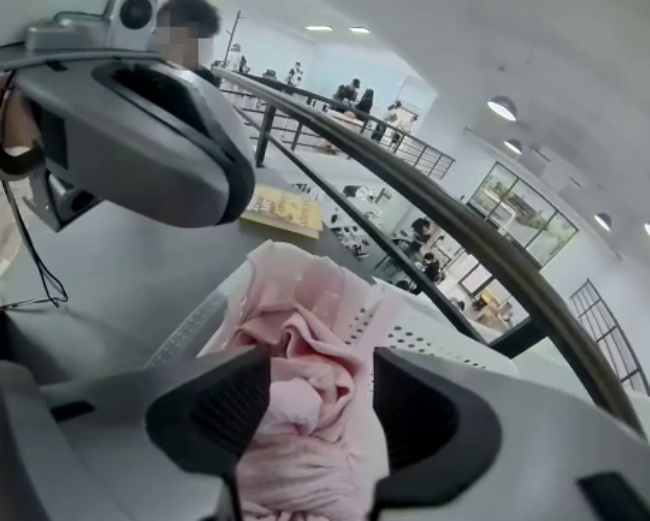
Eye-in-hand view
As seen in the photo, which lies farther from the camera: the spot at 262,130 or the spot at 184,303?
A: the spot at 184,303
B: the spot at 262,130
B
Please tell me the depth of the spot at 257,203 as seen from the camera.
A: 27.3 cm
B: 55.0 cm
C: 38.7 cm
B
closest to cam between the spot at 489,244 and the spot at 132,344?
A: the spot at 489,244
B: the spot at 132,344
B
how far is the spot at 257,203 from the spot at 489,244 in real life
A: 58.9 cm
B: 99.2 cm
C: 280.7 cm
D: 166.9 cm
A
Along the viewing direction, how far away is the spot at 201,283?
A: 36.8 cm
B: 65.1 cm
A
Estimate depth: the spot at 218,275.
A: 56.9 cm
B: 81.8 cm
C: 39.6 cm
C
